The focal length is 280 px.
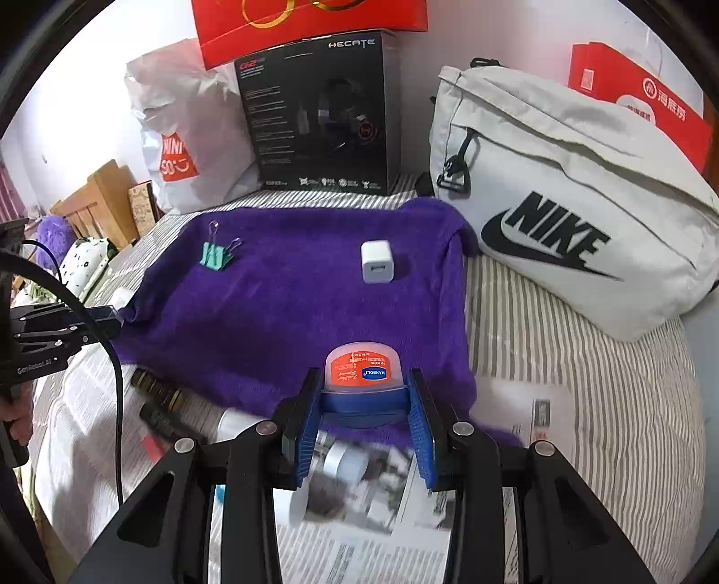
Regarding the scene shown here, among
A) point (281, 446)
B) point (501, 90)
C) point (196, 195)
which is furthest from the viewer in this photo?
point (196, 195)

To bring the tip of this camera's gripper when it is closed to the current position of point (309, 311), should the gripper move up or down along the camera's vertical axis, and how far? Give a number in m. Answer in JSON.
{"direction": "up", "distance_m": 0.032}

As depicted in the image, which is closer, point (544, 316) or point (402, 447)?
point (402, 447)

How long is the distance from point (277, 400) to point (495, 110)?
0.294 metres

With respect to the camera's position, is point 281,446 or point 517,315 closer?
point 281,446

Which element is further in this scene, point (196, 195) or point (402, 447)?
point (196, 195)

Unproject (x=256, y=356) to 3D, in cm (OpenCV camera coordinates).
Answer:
(-8.9, 4.2, 21.1)

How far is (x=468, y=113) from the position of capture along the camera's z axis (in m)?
0.203

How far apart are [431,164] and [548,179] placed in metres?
0.133

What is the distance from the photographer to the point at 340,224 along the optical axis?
11.31 inches

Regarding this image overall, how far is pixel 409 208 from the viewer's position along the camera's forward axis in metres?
0.277

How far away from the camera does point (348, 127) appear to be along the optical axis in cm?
29.8

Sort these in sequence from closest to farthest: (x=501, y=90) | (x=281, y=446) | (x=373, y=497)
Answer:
1. (x=281, y=446)
2. (x=373, y=497)
3. (x=501, y=90)

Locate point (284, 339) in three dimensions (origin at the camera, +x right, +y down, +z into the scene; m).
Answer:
(-0.067, 0.028, 0.220)

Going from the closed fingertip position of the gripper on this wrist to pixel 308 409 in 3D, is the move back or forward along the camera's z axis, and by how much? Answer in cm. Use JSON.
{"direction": "back", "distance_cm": 4.5}

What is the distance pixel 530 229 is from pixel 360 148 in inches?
9.19

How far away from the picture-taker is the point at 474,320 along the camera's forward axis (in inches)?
8.90

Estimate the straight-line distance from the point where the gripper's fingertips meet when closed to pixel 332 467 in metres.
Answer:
0.063

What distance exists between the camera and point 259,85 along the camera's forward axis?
264 mm

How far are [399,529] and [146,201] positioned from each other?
0.925 m

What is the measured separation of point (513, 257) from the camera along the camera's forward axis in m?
0.237

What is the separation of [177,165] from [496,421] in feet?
1.596

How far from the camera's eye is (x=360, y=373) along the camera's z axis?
10.9cm

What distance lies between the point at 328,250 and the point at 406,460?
21.4cm

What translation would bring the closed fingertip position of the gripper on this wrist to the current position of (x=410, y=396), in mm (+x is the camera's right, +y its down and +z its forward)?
(16, -1, -27)

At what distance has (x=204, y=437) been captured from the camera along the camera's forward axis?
0.163 m

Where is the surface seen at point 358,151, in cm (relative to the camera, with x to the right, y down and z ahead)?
(-0.9, -20.2, 32.2)
